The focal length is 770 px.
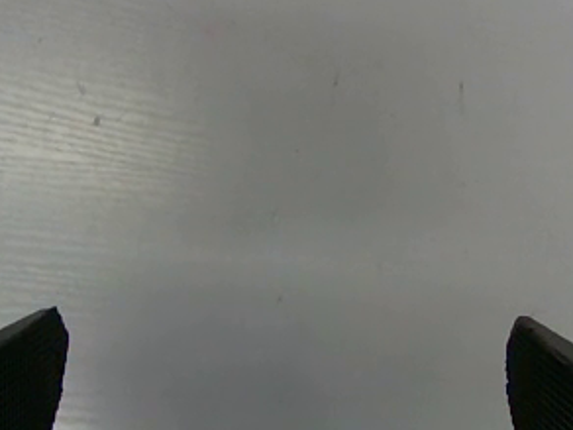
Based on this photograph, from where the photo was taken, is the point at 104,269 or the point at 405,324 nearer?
the point at 104,269

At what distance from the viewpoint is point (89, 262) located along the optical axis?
1.127 ft

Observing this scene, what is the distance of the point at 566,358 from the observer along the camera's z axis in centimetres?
11.4

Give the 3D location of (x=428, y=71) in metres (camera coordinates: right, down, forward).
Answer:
(0.070, -0.070, 0.376)

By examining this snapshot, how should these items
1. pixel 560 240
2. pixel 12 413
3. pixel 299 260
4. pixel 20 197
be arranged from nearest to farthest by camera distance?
pixel 12 413
pixel 20 197
pixel 299 260
pixel 560 240

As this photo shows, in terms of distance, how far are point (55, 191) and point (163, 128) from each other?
0.180 ft

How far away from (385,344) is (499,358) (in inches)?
2.41

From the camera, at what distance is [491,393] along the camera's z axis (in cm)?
38.2

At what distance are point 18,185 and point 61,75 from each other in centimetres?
5.2

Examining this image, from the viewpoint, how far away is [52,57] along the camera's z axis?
0.341 metres

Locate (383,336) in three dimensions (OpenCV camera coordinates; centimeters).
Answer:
(4.7, 5.9, 37.1)

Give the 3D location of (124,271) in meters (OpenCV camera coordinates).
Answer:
(-0.072, 0.026, 0.347)

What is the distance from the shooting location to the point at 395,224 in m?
0.372

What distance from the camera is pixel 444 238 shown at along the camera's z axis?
1.238 feet

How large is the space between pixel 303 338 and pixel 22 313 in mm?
127

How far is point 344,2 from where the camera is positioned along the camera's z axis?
0.368 metres

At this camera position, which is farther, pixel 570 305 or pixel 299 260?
pixel 570 305

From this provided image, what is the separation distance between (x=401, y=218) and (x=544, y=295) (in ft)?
0.286

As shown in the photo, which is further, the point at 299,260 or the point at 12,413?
the point at 299,260

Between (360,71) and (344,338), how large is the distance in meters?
0.128

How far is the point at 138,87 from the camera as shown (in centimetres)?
34.9

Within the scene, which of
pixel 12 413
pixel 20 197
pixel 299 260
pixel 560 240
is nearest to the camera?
pixel 12 413

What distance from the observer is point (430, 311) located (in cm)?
37.6
